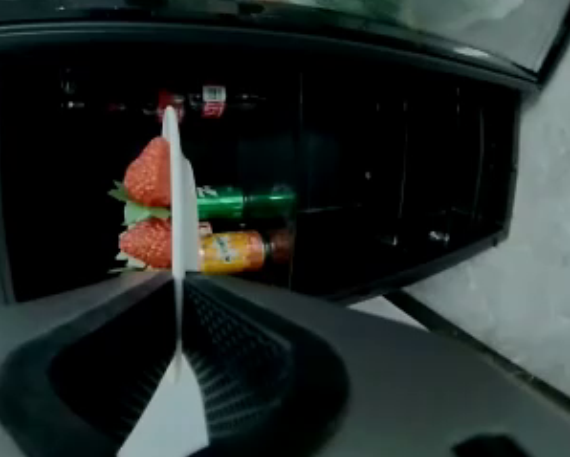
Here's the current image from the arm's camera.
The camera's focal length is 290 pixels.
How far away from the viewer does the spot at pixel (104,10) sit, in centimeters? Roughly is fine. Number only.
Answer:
16
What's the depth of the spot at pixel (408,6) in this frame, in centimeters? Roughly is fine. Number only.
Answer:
45
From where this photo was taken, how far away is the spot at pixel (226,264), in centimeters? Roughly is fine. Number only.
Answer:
44
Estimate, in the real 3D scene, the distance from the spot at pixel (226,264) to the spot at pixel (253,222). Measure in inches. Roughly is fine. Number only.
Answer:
5
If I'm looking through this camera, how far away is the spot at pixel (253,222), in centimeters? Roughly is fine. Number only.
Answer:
55
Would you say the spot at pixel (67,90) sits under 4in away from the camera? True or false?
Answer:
False.
